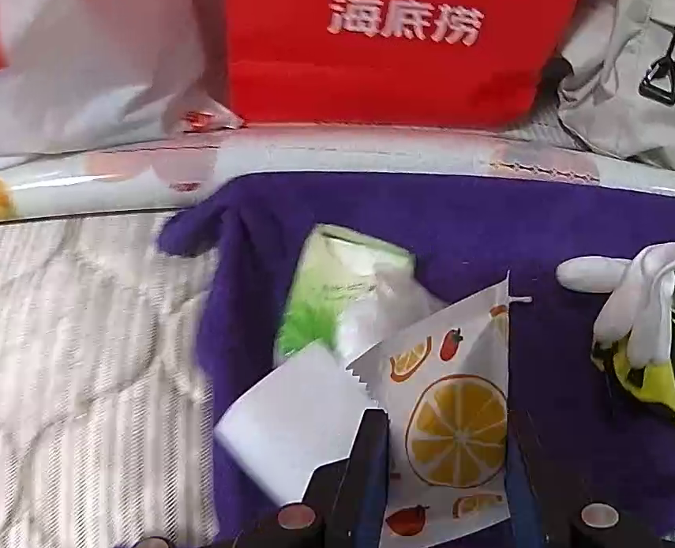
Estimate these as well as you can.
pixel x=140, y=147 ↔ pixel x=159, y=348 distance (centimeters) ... 11.9
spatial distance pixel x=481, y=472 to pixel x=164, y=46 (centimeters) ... 28.7
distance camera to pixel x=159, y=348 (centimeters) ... 24.0
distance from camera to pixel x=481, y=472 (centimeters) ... 10.9
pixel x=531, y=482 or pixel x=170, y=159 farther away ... pixel x=170, y=159
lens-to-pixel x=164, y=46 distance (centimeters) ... 26.6
